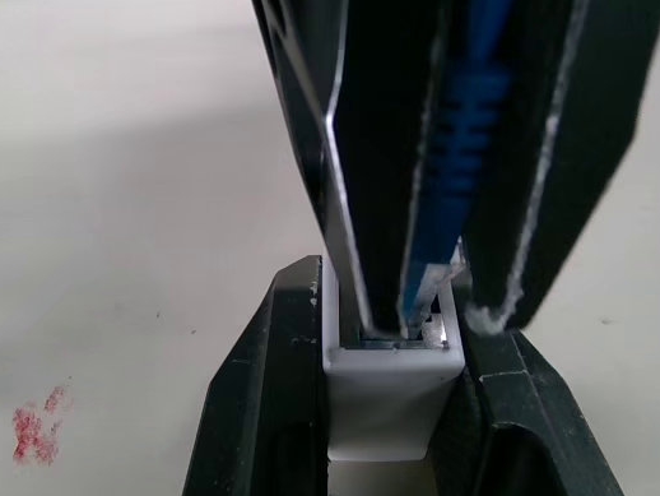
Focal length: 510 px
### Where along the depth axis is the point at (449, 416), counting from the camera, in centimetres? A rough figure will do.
7

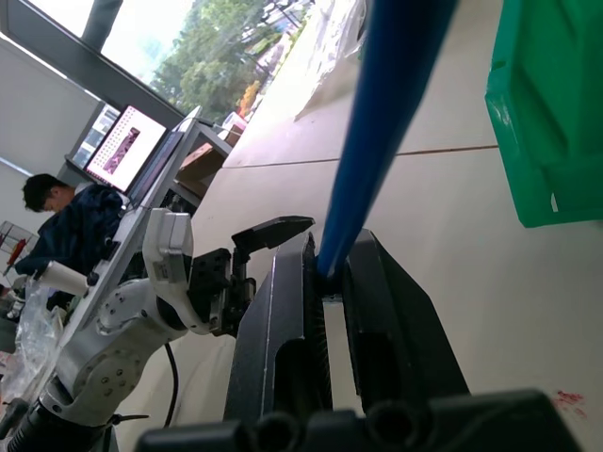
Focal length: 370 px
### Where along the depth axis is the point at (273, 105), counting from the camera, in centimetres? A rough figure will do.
66

